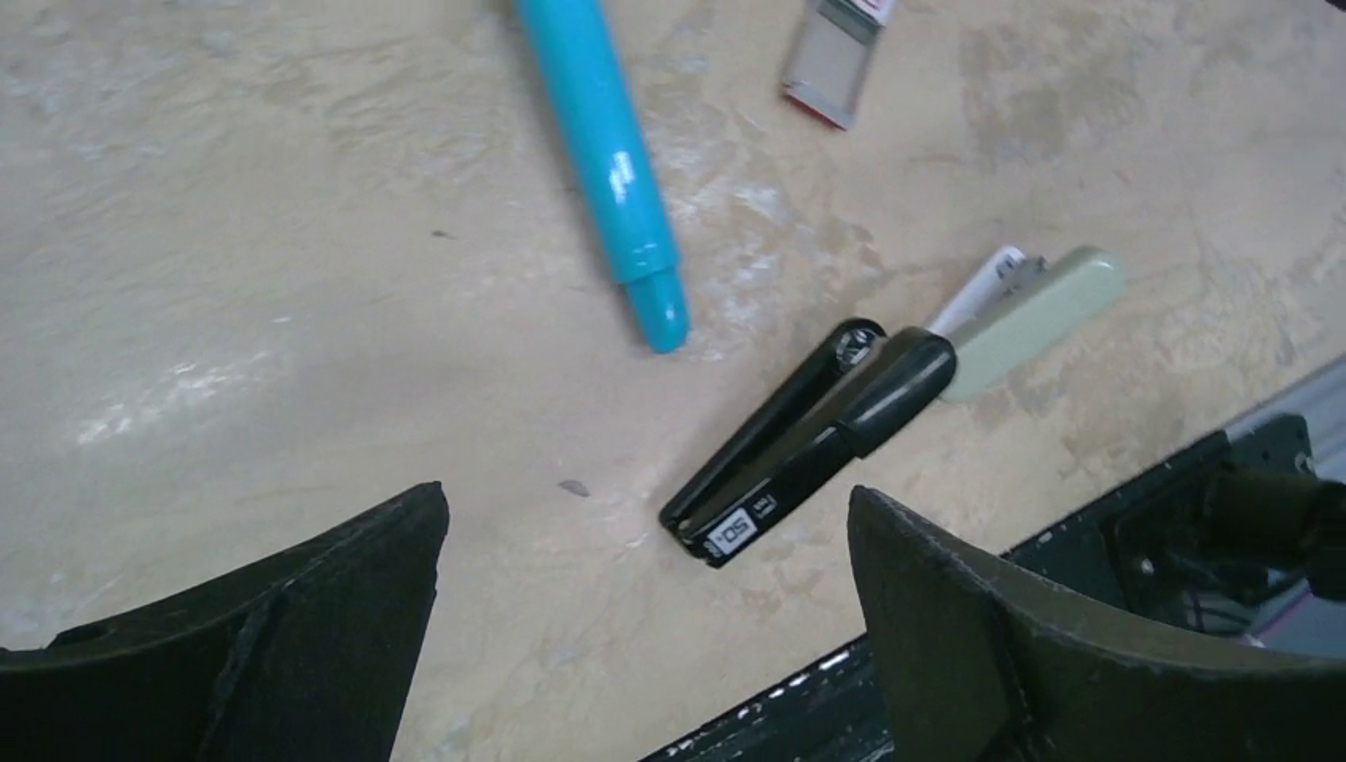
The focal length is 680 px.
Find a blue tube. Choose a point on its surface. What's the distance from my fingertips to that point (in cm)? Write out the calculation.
Where the fingertips would meet: pixel (646, 499), depth ≈ 14.8 cm
Blue tube: pixel (586, 134), depth ≈ 27.6 cm
Forward = object depth − fingertip depth = 27.6 − 14.8 = 12.8 cm
Right of the fingertips ≈ -3.2 cm
Down from the fingertips ≈ -12.7 cm
Total distance = √(forward² + right² + down²) = √(12.8² + (-3.2)² + (-12.7)²) = 18.3 cm
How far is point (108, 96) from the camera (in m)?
0.244
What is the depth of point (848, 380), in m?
0.313
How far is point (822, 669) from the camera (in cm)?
36.5
